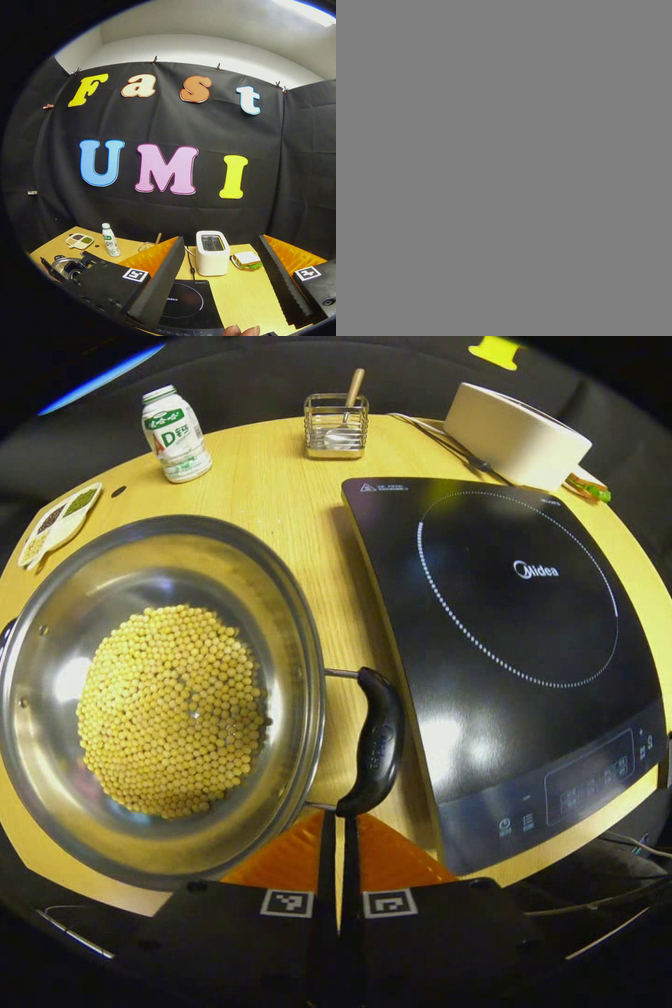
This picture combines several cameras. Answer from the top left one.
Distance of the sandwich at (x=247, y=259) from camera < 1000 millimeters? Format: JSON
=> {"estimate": true}
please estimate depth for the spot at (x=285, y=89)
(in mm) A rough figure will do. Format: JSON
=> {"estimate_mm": 903}
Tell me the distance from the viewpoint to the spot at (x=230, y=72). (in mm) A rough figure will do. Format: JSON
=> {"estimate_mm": 925}
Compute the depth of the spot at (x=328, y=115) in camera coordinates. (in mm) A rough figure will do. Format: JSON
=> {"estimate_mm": 467}
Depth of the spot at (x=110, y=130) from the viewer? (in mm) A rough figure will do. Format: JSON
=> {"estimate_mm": 899}
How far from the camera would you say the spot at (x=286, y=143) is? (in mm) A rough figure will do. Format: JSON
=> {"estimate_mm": 833}
